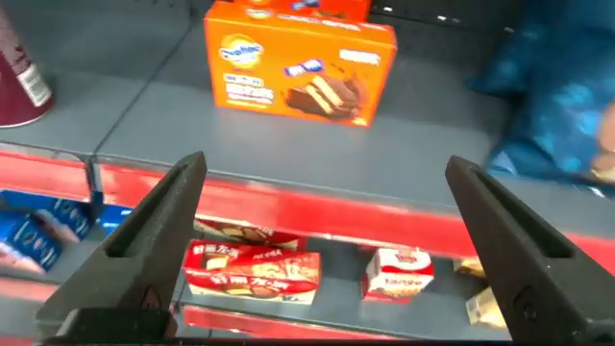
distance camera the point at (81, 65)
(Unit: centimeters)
37.9 centimeters
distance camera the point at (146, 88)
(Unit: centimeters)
36.7 centimeters
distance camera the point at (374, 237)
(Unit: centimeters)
31.0 centimeters
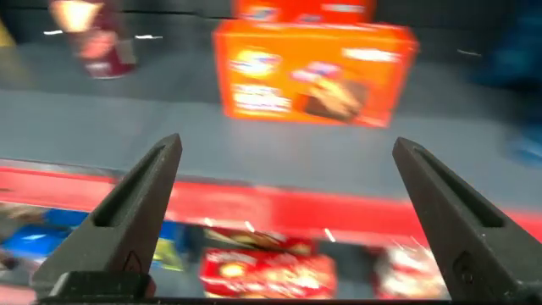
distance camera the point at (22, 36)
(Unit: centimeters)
48.9 centimeters
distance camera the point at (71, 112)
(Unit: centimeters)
34.2 centimeters
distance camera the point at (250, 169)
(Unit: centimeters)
27.7 centimeters
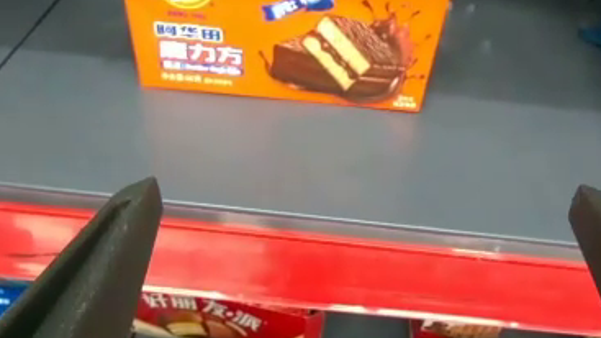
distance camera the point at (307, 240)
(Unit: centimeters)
26.6 centimeters
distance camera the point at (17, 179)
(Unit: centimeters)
27.8 centimeters
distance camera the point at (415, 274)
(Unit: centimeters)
26.9 centimeters
